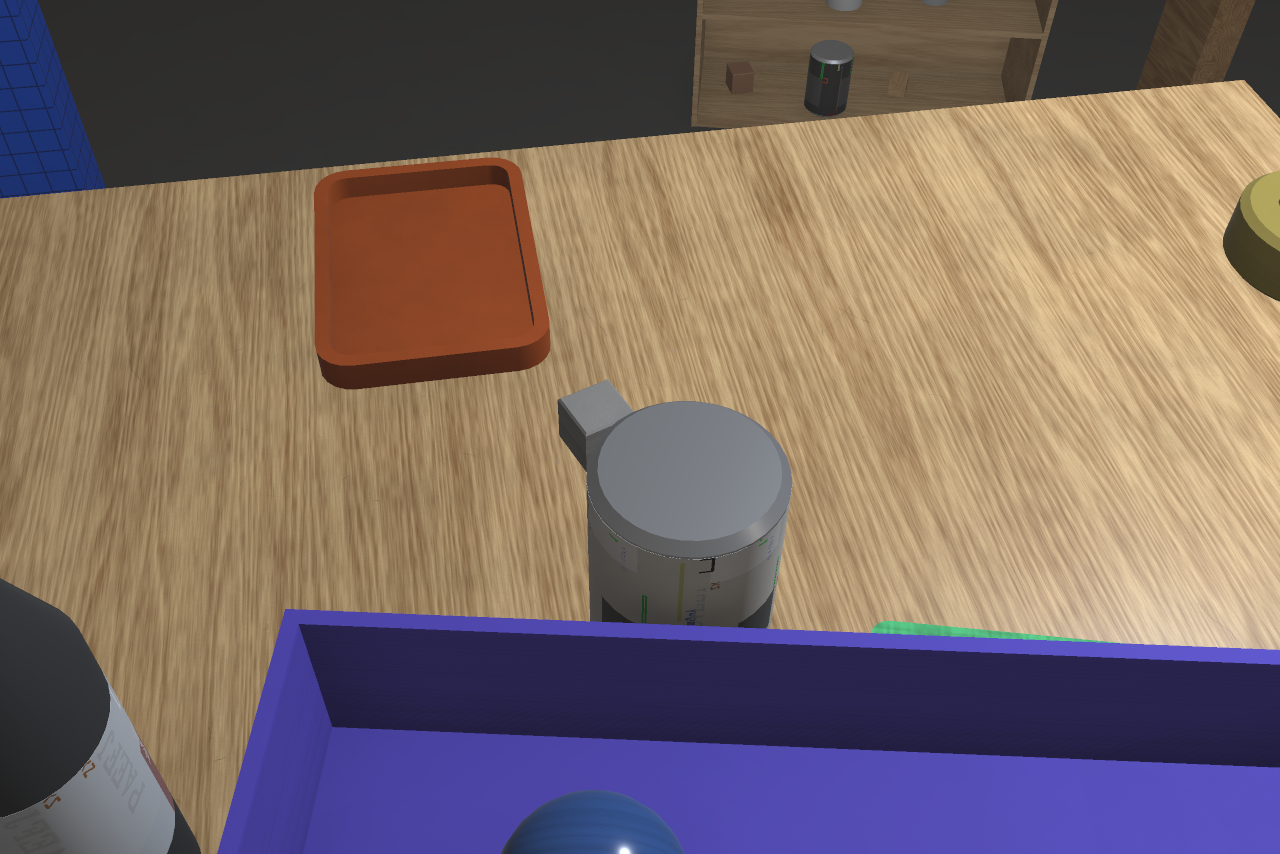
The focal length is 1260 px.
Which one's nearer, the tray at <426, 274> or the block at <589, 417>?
the block
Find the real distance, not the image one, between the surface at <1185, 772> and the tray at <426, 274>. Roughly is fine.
44cm
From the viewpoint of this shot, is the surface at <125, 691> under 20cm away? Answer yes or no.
no
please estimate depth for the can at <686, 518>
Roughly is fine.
43cm
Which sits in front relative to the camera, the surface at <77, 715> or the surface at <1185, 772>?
the surface at <77, 715>
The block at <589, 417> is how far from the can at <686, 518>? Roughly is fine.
15cm
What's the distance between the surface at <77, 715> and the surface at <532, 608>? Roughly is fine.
22cm
